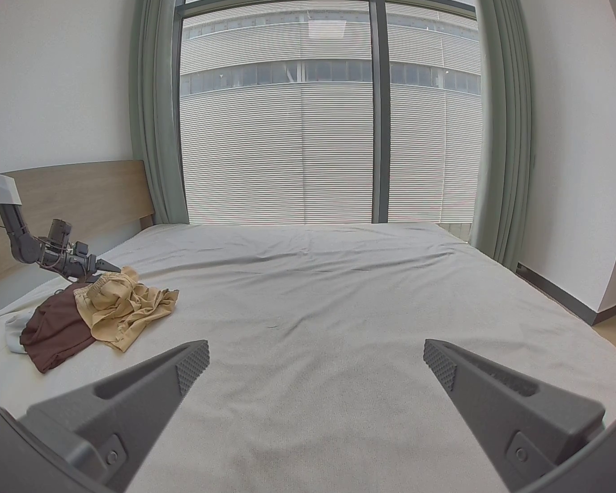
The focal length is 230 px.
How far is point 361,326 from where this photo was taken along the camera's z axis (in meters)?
0.546

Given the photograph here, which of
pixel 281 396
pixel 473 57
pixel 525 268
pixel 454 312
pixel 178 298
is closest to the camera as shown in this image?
pixel 281 396

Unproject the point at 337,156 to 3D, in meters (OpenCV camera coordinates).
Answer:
(0.192, -0.592, 1.461)

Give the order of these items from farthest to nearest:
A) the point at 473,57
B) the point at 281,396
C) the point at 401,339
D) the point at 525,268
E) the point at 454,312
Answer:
the point at 525,268, the point at 473,57, the point at 454,312, the point at 401,339, the point at 281,396

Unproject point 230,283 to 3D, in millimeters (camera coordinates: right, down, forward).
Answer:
(-264, 127, 770)

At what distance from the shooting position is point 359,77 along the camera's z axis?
1.273 m

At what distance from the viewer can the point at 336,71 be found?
1.265 metres

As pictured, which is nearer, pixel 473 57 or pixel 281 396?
pixel 281 396

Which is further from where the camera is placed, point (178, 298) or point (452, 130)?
point (452, 130)

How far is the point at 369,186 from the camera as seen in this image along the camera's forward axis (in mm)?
1518

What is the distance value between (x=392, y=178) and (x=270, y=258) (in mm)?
946

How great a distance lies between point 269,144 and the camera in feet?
4.739

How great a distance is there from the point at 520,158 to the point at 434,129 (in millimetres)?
629

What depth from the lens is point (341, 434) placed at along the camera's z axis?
0.996ft

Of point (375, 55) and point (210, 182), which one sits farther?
point (210, 182)

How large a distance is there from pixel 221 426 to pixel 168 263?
2.552 feet

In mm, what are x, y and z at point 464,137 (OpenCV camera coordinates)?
(1041, -708, 1255)

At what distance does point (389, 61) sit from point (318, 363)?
1.627m

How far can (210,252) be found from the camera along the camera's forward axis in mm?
1027

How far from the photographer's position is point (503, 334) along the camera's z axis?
432 millimetres

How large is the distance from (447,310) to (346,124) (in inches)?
50.48

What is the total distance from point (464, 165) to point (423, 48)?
2.713ft

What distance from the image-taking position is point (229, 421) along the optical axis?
0.330 m
